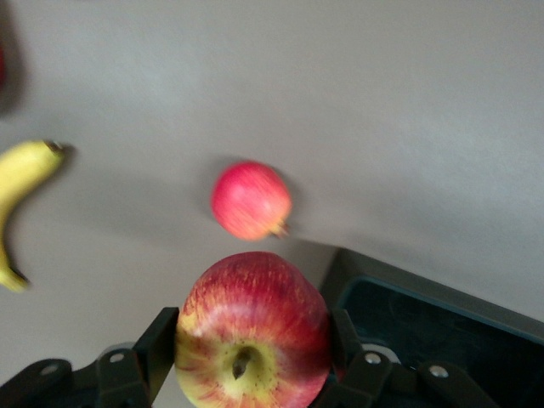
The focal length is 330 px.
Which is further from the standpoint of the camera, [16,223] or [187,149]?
[16,223]

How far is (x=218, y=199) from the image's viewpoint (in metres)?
0.312

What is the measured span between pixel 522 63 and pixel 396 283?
262 mm

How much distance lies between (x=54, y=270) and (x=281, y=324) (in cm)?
38.5

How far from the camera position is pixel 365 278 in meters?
0.290

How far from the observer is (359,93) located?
1.133ft

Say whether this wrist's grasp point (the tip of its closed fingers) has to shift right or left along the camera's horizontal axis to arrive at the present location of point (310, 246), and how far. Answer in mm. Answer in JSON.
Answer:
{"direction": "right", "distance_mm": 52}

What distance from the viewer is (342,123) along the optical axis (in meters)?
0.352

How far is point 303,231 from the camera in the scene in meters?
0.380

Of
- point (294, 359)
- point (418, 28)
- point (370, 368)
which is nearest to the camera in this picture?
point (370, 368)

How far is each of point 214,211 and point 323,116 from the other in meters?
0.152

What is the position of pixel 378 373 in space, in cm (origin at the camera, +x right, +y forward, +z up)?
(3.3, 10.3, -5.2)

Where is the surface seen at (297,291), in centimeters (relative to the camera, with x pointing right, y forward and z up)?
(1.0, 13.8, -3.5)

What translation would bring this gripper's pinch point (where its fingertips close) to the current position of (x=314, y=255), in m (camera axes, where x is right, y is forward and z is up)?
(0.056, 0.222, 0.006)

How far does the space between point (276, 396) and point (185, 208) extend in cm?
27.7

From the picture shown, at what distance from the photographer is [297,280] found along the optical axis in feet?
0.475

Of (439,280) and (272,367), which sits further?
(439,280)

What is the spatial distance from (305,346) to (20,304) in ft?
1.445

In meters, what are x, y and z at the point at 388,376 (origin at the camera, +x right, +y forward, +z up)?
(0.037, 0.105, -0.054)

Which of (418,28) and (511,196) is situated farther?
(511,196)

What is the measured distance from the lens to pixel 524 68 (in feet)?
1.102

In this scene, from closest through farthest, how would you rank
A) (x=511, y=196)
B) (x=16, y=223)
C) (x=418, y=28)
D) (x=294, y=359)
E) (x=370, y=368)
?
(x=370, y=368) → (x=294, y=359) → (x=418, y=28) → (x=511, y=196) → (x=16, y=223)

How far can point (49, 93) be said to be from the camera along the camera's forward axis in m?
0.354

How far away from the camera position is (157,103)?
0.353 metres

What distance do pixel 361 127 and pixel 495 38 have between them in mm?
157

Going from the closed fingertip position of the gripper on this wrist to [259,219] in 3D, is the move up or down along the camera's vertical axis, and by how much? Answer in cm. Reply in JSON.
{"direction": "up", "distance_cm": 5.1}

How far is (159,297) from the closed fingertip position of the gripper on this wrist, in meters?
0.277
